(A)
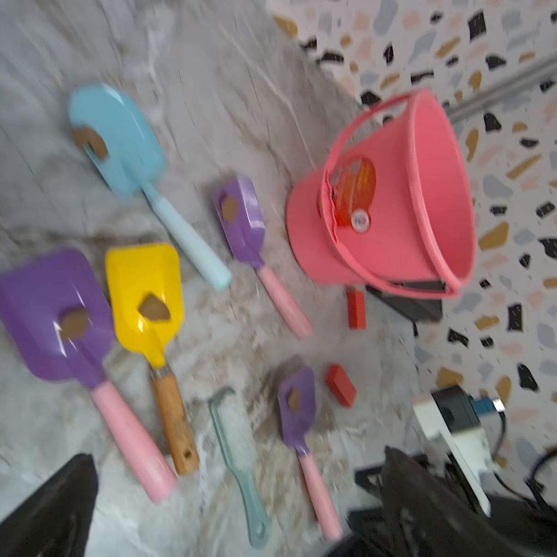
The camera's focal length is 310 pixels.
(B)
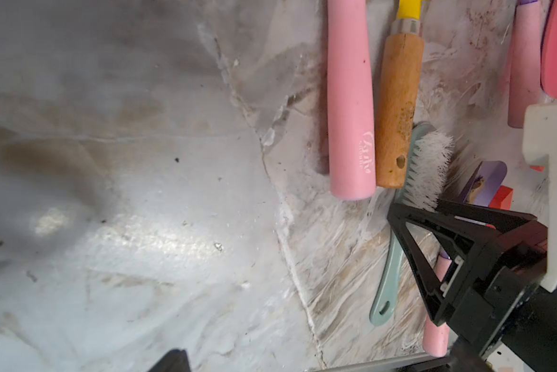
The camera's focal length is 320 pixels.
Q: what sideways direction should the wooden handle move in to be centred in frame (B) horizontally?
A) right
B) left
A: B
